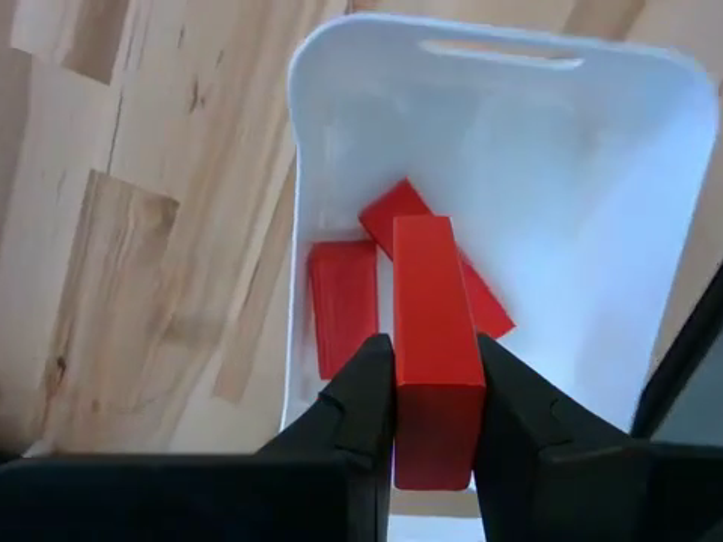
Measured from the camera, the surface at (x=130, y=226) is 242 mm away.
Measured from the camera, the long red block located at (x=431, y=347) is 86 mm away.
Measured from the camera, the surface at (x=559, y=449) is 59 mm away.
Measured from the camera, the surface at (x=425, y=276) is 104 mm away.
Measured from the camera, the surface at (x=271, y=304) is 255 mm away.
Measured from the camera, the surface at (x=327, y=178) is 231 mm away.
